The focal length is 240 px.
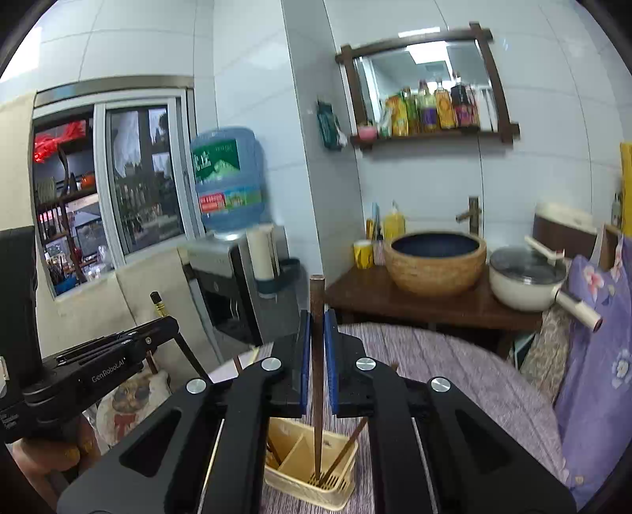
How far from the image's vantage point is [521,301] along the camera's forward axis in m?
0.49

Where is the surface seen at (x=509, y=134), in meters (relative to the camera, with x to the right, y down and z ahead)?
(0.757, -0.474, 0.637)

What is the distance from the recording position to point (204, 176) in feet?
2.53

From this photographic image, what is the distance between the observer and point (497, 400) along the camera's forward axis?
1.011 ft

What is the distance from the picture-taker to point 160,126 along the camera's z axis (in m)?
0.84

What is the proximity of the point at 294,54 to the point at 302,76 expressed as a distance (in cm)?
10.6

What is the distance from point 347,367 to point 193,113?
1235 mm

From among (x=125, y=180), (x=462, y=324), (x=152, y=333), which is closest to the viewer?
(x=152, y=333)

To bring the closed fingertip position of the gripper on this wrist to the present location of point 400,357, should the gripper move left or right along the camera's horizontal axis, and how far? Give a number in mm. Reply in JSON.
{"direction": "right", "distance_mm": 196}

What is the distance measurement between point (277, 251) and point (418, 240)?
0.58 metres

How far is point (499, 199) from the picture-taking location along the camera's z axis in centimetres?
79.7

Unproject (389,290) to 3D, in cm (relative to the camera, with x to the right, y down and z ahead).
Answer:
(26.0, 12.6, 83.8)

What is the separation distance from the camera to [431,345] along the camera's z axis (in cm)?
52.4

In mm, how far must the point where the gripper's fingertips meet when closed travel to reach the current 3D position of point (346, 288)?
801

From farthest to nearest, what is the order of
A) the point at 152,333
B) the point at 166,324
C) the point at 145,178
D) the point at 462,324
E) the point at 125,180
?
the point at 145,178 > the point at 125,180 > the point at 462,324 > the point at 166,324 > the point at 152,333

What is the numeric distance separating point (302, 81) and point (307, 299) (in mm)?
897

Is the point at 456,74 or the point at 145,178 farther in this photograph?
the point at 145,178

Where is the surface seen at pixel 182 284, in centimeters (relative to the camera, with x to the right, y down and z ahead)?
(-58.9, 13.0, 94.4)

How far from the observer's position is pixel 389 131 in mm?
899

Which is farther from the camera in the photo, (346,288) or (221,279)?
(346,288)

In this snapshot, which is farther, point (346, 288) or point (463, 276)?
point (346, 288)

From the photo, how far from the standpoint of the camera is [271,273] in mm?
808

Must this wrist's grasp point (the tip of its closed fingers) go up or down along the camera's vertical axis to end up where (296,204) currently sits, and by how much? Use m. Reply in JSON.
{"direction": "up", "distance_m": 0.229}

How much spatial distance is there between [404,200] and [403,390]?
110.1cm

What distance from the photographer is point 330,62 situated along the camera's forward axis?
900mm

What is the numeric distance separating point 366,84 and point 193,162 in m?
0.86

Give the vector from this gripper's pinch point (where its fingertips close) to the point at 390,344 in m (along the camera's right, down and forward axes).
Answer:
(0.185, 0.187, 0.433)
